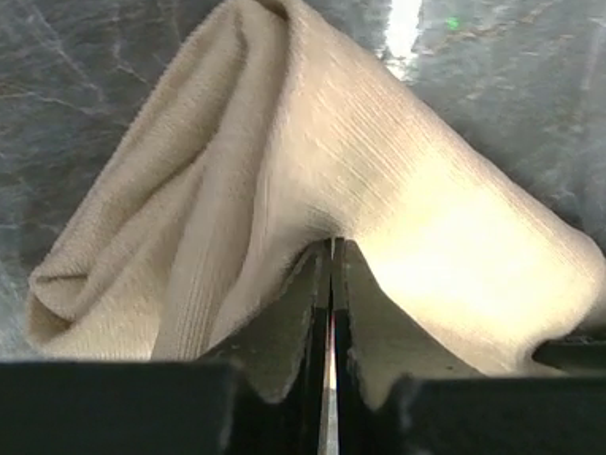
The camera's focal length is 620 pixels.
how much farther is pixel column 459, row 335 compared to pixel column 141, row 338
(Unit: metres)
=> About 0.070 m further away.
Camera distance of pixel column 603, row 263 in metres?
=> Pixel column 603, row 263 sits about 0.228 m away.
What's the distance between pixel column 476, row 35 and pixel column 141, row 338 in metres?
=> Estimated: 0.111 m.
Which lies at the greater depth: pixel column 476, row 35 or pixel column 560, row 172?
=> Pixel column 560, row 172, by depth.
